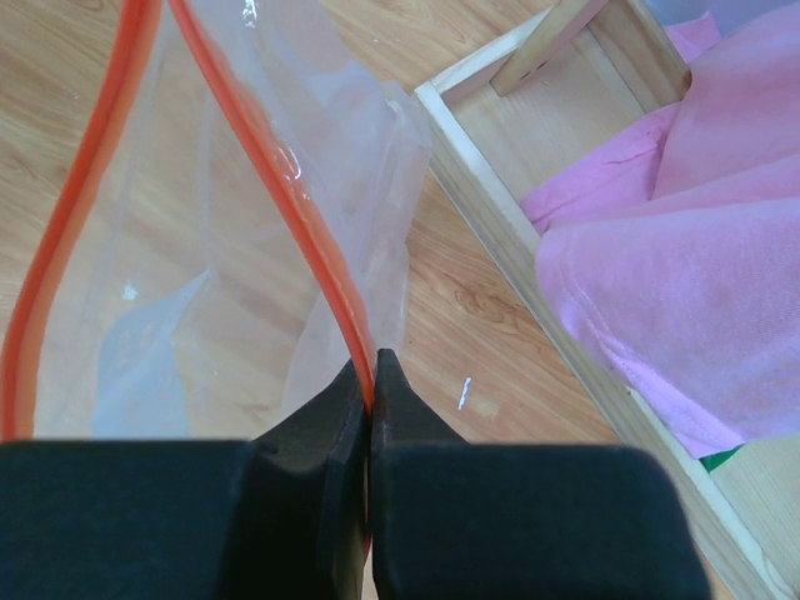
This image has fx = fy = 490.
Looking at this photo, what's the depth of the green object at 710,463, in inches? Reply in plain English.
I'd estimate 16.0 inches.
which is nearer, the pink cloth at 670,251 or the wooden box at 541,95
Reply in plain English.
The pink cloth, I think.
